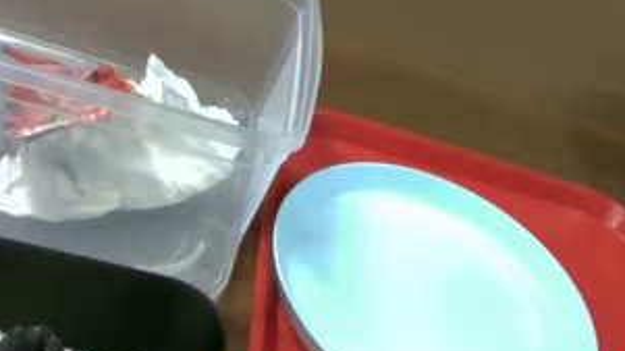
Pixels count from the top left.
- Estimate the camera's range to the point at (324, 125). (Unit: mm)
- Approximately 465 millimetres.
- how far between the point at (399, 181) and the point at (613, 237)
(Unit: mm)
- Approximately 190 millimetres.
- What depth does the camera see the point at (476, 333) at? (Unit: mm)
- Approximately 358 millimetres.
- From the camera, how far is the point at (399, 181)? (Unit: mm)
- Approximately 426 millimetres.
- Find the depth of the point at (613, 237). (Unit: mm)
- Approximately 492 millimetres.
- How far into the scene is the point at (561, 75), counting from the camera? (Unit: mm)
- Approximately 643 millimetres.
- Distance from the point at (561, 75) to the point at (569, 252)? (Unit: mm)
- Approximately 251 millimetres.
